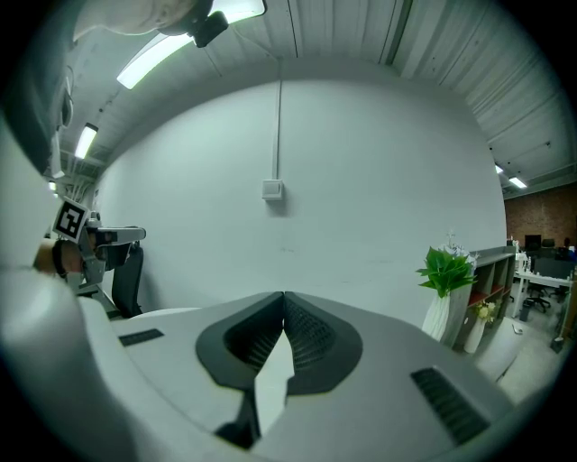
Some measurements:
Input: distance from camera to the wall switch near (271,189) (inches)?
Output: 22.5 in
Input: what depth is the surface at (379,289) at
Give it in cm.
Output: 51.9 cm
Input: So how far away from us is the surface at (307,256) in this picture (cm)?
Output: 57.8 cm
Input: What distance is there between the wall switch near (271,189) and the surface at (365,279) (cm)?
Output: 56.7 cm
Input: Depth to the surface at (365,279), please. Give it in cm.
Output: 53.3 cm
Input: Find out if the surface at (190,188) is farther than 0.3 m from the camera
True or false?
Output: True
